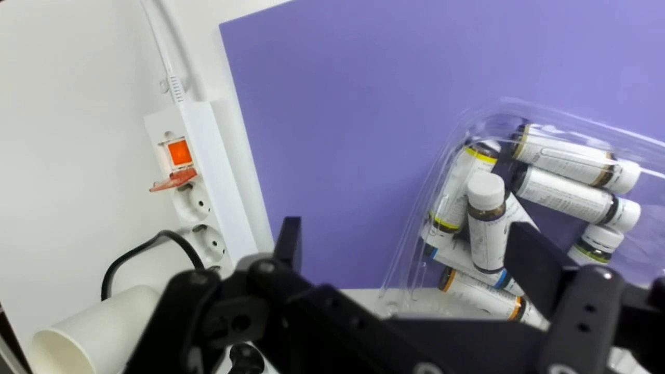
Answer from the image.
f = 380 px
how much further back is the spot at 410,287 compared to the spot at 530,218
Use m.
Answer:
~0.066 metres
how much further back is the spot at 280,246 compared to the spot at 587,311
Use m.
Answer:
~0.040 metres
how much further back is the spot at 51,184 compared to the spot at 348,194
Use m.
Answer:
~0.116 metres
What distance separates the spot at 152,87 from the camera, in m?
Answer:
~0.373 metres
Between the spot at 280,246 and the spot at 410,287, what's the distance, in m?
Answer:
~0.239 metres
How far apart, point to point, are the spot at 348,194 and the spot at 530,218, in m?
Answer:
~0.145 metres
